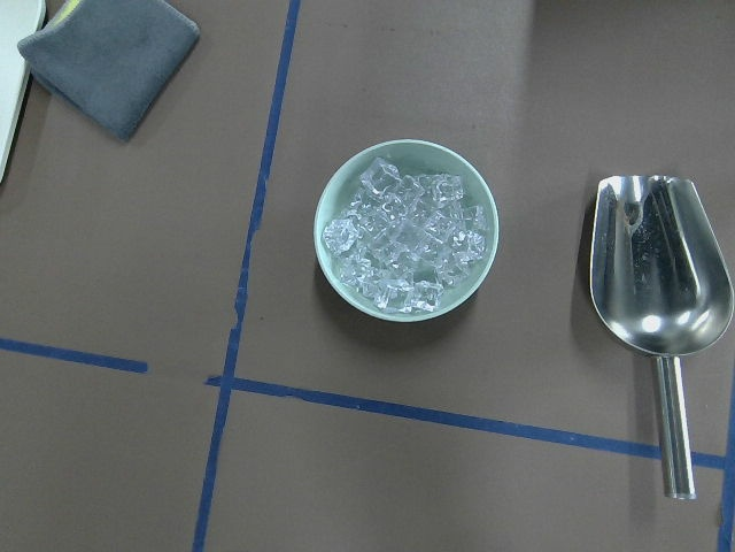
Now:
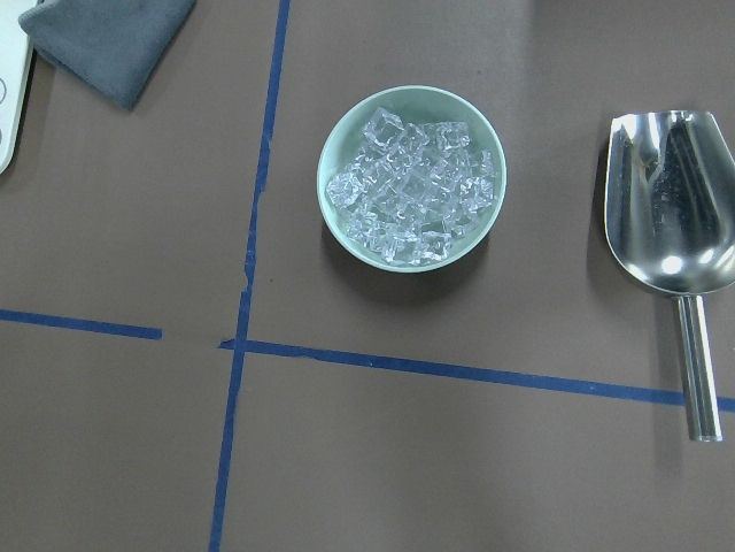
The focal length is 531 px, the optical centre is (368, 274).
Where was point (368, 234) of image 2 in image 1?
[361, 279]
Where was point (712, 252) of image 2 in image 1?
[689, 313]
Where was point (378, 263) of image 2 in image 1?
[370, 310]
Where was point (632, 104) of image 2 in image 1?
[618, 165]
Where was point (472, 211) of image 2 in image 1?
[463, 261]
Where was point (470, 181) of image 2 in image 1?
[463, 233]
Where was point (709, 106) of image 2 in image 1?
[690, 172]
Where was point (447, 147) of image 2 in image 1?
[441, 199]
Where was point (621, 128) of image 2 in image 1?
[608, 188]
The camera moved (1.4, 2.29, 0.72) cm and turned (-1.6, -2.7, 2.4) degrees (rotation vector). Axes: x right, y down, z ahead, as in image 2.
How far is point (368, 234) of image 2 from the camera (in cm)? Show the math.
Match in image 1: (361, 279)
Lens distortion: small
Without the rotation = (361, 279) rotated by (1.6, 2.7, -2.4) degrees = (386, 264)
Shift in y = 264 − 234 = 30 px
Pixels from centre = 264 − 274 = -10 px
Depth = (focal length × move down − pixels from centre × move ahead) ÷ shift = (531 × 2.29 − (-10) × 0.72) ÷ 30 = (1215.99 − (-7.2)) ÷ 30 = 1223.19 ÷ 30 = 40.8 cm
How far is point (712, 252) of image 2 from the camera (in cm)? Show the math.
Match in image 1: (689, 313)
Lens distortion: small
Without the rotation = (689, 313) rotated by (1.6, 2.7, -2.4) degrees = (725, 285)
Shift in y = 285 − 252 = 33 px
Pixels from centre = 285 − 274 = 11 px
Depth = (focal length × move down − pixels from centre × move ahead) ÷ shift = (531 × 2.29 − 11 × 0.72) ÷ 33 = (1215.99 − 7.92) ÷ 33 = 1208.07 ÷ 33 = 36.6 cm
